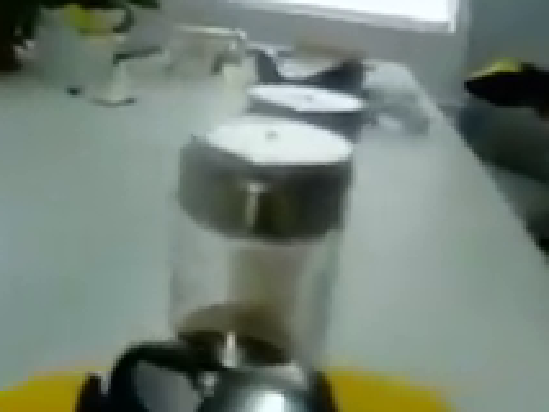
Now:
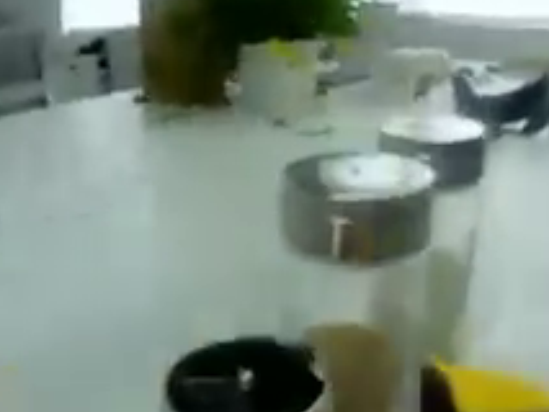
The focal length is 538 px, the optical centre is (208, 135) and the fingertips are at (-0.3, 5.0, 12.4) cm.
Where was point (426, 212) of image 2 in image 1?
[348, 180]
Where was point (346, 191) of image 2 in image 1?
[265, 156]
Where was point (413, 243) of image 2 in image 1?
[336, 211]
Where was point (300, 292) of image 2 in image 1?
[198, 265]
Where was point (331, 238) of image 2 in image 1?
[244, 206]
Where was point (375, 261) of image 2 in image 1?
[295, 230]
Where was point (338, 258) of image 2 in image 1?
[252, 228]
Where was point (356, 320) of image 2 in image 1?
[270, 295]
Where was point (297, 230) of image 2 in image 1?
[202, 198]
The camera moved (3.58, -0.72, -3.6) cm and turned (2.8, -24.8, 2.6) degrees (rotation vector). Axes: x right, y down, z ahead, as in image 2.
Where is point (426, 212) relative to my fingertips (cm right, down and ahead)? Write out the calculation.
Same point in image 1: (348, 180)
Lens distortion: significant, but it mostly cancels in the depth
With the camera's turn undone = (348, 180) rotated by (-2.8, 24.8, -2.6) degrees = (655, 208)
Shift in x = 655 - 426 = 229 px
Pixels from centre = 655 - 208 = 447 px
Depth = (focal length * move right - pixels from centre * move ahead) / shift = (538 * 3.58 - 447 * (-3.6)) / 229 = (1926.04 - (-1609.2)) / 229 = 3535.24 / 229 = 15.4 cm
Right of the camera: about 6.7 cm
Down from the camera: about 2.4 cm
From the fingertips = (right, down, depth) - fingertips = (6.7, 2.4, 15.4) - (-0.3, 5.0, 12.4) = (7.0, -2.6, 3.0) cm
If I closed now, would that point be between the fingertips? no
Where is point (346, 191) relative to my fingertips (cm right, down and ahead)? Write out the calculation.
Same point in image 1: (265, 156)
Lens distortion: small
With the camera's turn undone = (265, 156) rotated by (-2.8, 24.8, -2.6) degrees = (532, 179)
Shift in x = 532 - 346 = 186 px
Pixels from centre = 532 - 208 = 324 px
Depth = (focal length * move right - pixels from centre * move ahead) / shift = (538 * 3.58 - 324 * (-3.6)) / 186 = (1926.04 - (-1166.4)) / 186 = 3092.44 / 186 = 16.6 cm
Right of the camera = (x - centre x) * depth / focal length = (346 - 208) * 16.6 / 538 = 4.3 cm
Down from the camera = (y - centre y) * depth / focal length = (191 - 135) * 16.6 / 538 = 1.7 cm
From the fingertips = (right, down, depth) - fingertips = (4.3, 1.7, 16.6) - (-0.3, 5.0, 12.4) = (4.6, -3.3, 4.2) cm
If I closed now, would that point be between the fingertips? no
